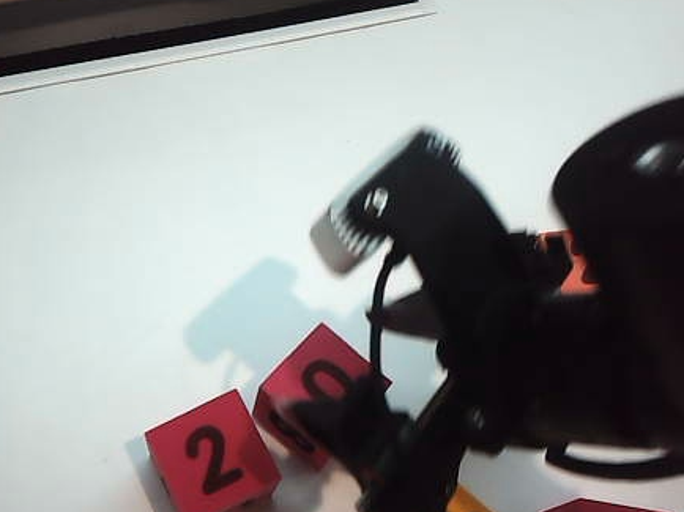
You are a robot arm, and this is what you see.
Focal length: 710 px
Suppose the red cube at pixel (215, 463) moved straight down the image without any sideways drift. Would it end up in the left half of the frame? Answer: yes
Hooking the red cube at pixel (215, 463) and towing it leftward across the picture would take it which way, away from the centre or toward the centre? Answer: away from the centre
